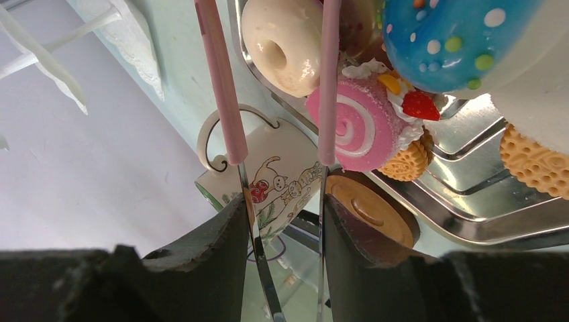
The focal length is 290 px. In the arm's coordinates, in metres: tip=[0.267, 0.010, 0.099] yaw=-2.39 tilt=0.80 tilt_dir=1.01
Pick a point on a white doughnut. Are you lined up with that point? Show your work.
White doughnut: pixel (281, 23)
Spot straight below the gripper: (347, 137)
Error right in the picture ≈ -0.061 m
Error up in the picture ≈ 0.038 m
Picture right, in the arm's axes = (cos(yaw), sin(yaw)) = (cos(-2.39), sin(-2.39)) = (-0.731, -0.683)
Picture up, in the arm's axes = (-sin(yaw), cos(yaw)) = (0.683, -0.731)
Move = error right * picture right + error up * picture up = -0.061 * (-0.731, -0.683) + 0.038 * (0.683, -0.731) = (0.071, 0.014) m
New position = tip + move = (0.267, 0.010) + (0.071, 0.014) = (0.338, 0.024) m
Length of the move = sqrt(0.071^2 + 0.014^2) = 0.072 m
Lined up (within 0.02 m)? 0.072 >= 0.02, so no
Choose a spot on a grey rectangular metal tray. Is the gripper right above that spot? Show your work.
Grey rectangular metal tray: pixel (490, 212)
Spot straight below the gripper: (347, 137)
Error right in the picture ≈ 0.092 m
Error up in the picture ≈ -0.042 m
Picture right, in the arm's axes = (cos(yaw), sin(yaw)) = (cos(-2.39), sin(-2.39)) = (-0.731, -0.683)
Picture up, in the arm's axes = (-sin(yaw), cos(yaw)) = (0.683, -0.731)
Move = error right * picture right + error up * picture up = 0.092 * (-0.731, -0.683) + (-0.042) * (0.683, -0.731) = (-0.096, -0.032) m
New position = tip + move = (0.267, 0.010) + (-0.096, -0.032) = (0.171, -0.022) m
Length of the move = sqrt((-0.096)^2 + (-0.032)^2) = 0.101 m
Lined up (within 0.02 m)? 0.101 >= 0.02, so no
